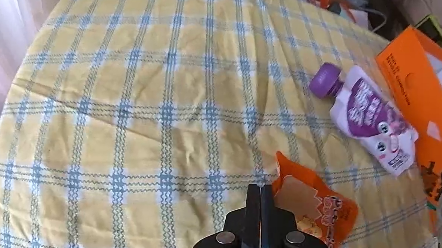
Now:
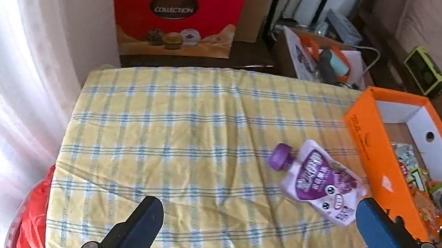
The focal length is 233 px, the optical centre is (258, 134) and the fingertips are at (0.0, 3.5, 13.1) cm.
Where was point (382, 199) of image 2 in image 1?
[427, 149]
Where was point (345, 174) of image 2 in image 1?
[397, 112]
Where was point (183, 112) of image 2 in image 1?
[196, 15]
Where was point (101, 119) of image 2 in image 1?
[82, 21]
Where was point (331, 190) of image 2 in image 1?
[384, 128]
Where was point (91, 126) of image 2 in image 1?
[67, 30]
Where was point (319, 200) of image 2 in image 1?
[374, 139]
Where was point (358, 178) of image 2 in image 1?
[406, 120]
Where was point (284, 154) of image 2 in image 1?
[333, 76]
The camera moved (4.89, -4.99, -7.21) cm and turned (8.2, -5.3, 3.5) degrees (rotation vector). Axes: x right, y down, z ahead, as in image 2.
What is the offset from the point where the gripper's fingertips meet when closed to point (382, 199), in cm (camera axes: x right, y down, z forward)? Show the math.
Match in image 1: (427, 149)
Lens distortion: too large to triangulate
Depth by eye ≈ 26.4 cm
Right of the camera ≈ 16.2 cm
Down from the camera ≈ 8.5 cm
From the fingertips = (right, down, depth) − fingertips = (16.2, 8.5, 26.4) − (0.0, 3.5, 13.1) = (16.2, 5.0, 13.3) cm
Between the fingers? no
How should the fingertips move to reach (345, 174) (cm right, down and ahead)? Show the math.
Match in image 1: (397, 112)
Lens distortion: too large to triangulate
Depth by eye ≈ 25.8 cm
Right of the camera ≈ 10.3 cm
Down from the camera ≈ 4.8 cm
From the fingertips = (right, down, depth) − fingertips = (10.3, 4.8, 25.8) − (0.0, 3.5, 13.1) = (10.3, 1.3, 12.7) cm
Between the fingers? no
